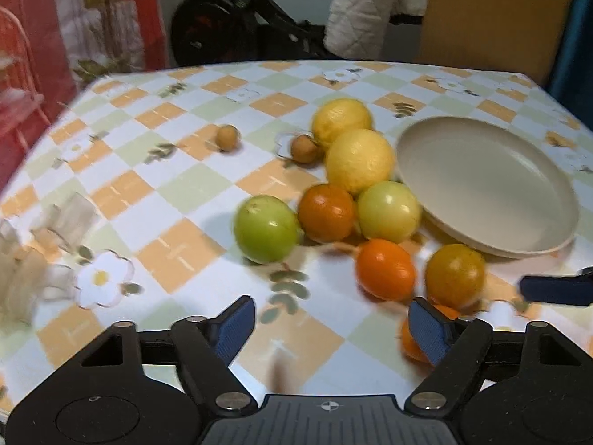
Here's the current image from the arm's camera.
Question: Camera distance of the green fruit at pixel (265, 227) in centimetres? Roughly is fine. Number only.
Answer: 21

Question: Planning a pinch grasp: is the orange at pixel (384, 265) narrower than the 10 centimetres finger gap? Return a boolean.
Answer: true

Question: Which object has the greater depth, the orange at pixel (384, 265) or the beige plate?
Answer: beige plate

